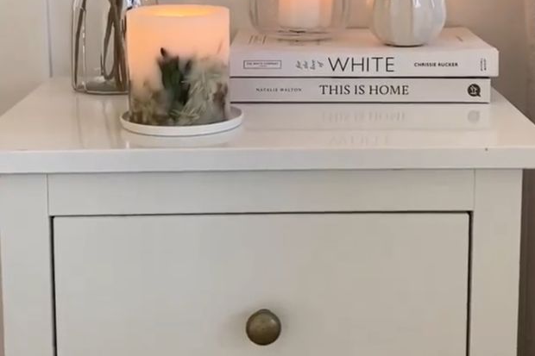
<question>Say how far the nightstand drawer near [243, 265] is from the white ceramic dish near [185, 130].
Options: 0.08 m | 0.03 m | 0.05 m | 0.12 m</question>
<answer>0.12 m</answer>
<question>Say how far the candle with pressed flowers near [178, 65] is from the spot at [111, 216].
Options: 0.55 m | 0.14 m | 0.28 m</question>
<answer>0.14 m</answer>
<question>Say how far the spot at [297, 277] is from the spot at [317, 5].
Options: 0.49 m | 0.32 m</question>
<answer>0.32 m</answer>
